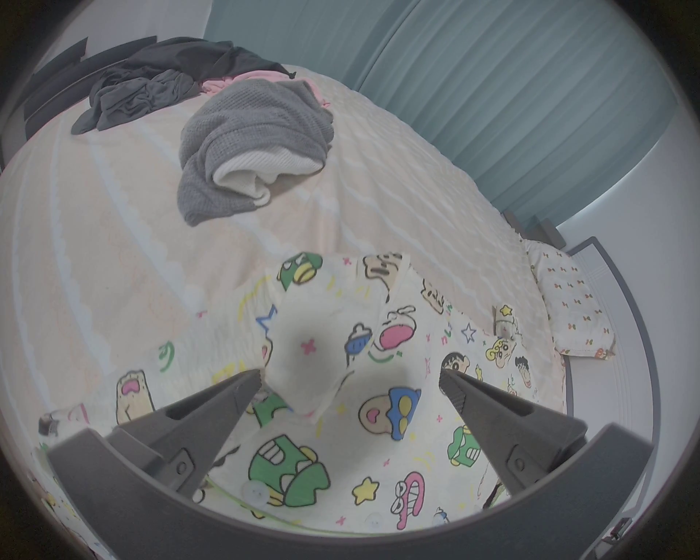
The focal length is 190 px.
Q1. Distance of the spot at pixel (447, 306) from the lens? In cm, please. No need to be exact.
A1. 21

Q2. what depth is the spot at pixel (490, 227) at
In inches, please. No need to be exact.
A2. 22

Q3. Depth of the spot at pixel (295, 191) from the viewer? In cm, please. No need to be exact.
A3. 19

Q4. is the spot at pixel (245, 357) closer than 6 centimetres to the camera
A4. No

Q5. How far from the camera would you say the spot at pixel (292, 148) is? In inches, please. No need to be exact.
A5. 7

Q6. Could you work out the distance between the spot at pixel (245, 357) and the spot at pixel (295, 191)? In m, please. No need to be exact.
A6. 0.17

